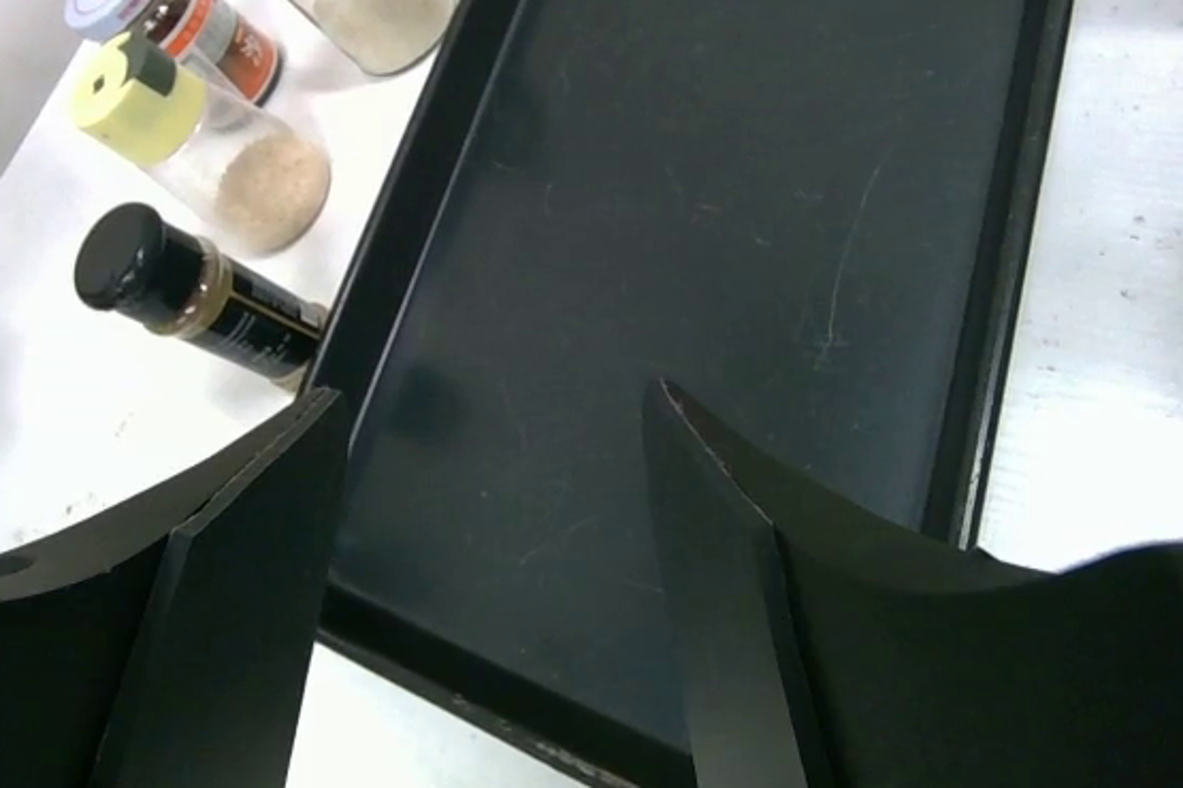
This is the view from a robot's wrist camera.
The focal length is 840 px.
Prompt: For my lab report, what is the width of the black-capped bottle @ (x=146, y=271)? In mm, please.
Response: Close to 36 millimeters.

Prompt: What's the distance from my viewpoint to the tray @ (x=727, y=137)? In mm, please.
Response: 310 millimeters or so.

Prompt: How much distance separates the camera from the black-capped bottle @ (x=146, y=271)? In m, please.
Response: About 0.286 meters.

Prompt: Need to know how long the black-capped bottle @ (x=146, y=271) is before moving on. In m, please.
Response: I make the black-capped bottle @ (x=146, y=271) about 0.096 meters.

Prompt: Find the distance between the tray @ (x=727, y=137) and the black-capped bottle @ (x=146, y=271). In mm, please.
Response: About 212 millimeters.

